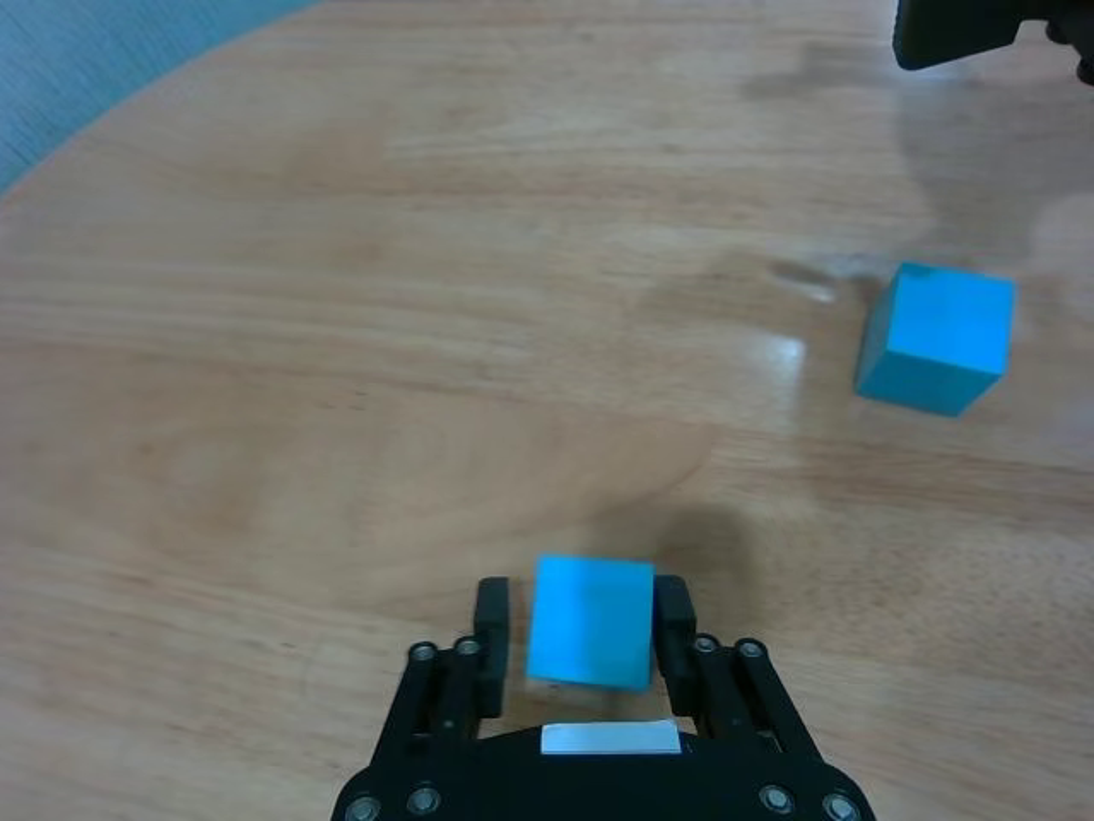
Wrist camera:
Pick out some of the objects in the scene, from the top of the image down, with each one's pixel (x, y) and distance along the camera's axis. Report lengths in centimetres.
1. blue cube: [935, 341]; 18.2 cm
2. blue cube: [592, 620]; 16.7 cm

